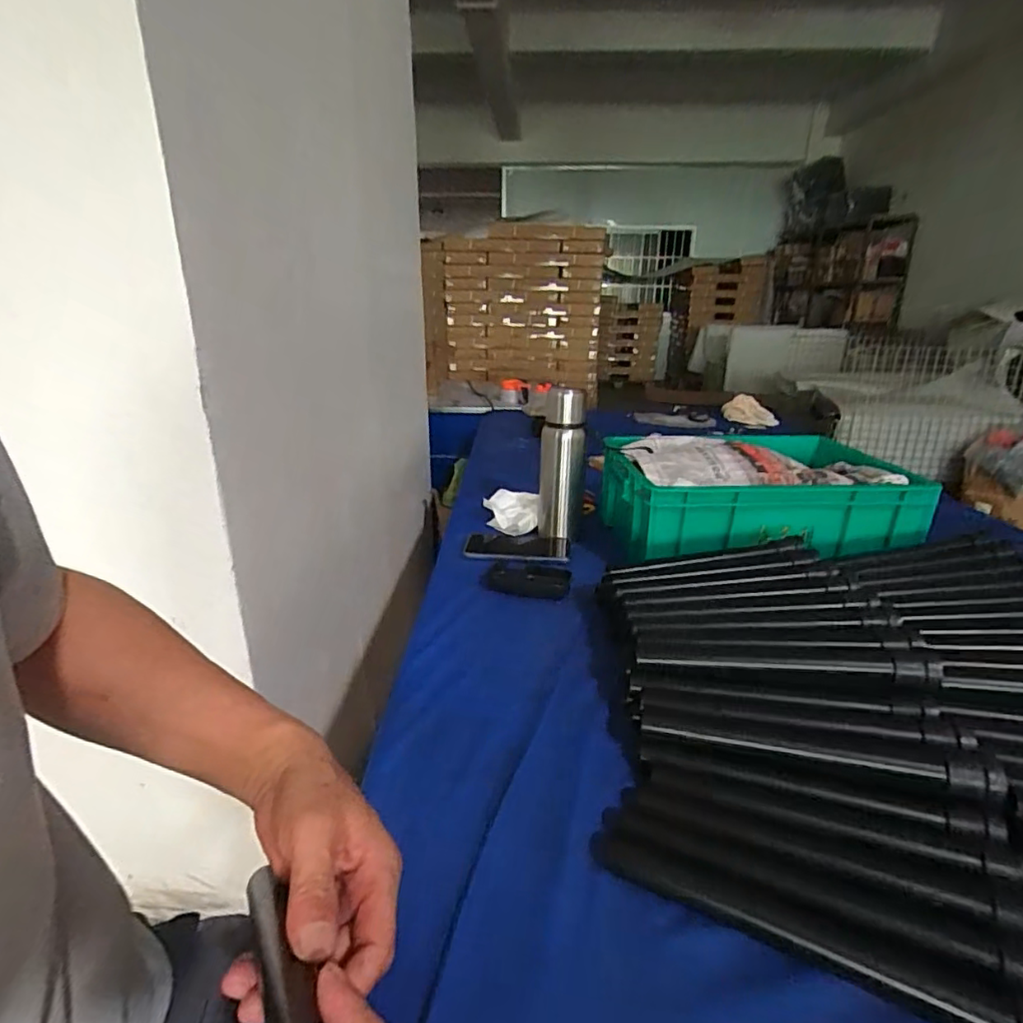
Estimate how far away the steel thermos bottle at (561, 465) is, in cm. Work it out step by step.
Endpoints: (563, 387), (558, 541)
Real size ≈ 24.5 cm
Size in pixels = √((563 − 558)² + (541 − 387)²) = 154 px
Focal length ≈ 570 px
Distance = focal length × real size / size in pixels = 570 × 24.5 / 154 = 90.7 cm
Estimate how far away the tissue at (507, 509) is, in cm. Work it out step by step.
Endpoints: (483, 505), (539, 505)
Real size ≈ 9.7 cm
Size in pixels = 539 − 483 = 56 px
Distance = focal length × real size / size in pixels = 570 × 9.7 / 56 = 98.7 cm
